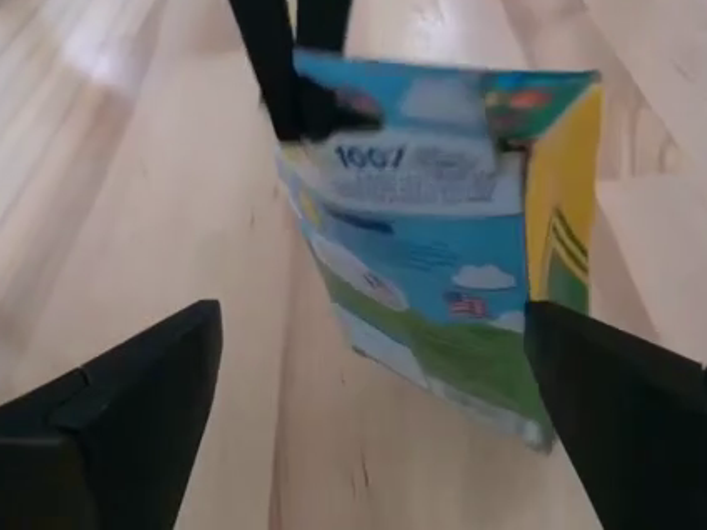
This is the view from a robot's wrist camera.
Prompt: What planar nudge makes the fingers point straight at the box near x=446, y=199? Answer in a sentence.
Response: Aligning the claw with the box near x=446, y=199 in the gripper's own frame takes 1.2 centimeters to the right and 2.7 centimeters up.

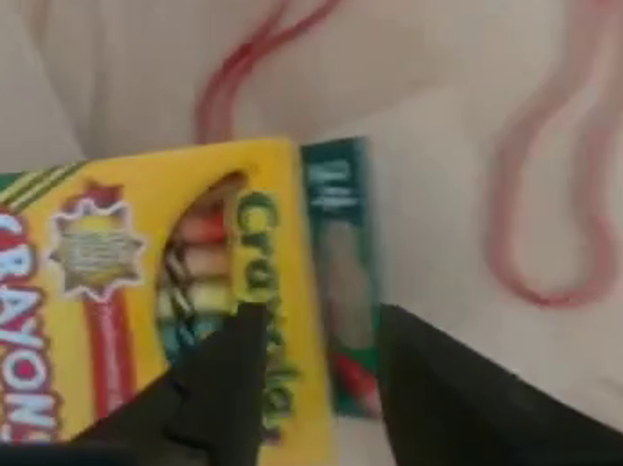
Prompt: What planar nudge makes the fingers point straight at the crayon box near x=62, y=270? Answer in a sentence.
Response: Aligning the claw with the crayon box near x=62, y=270 in the gripper's own frame takes 5.4 centimeters to the left and 0.5 centimeters up.

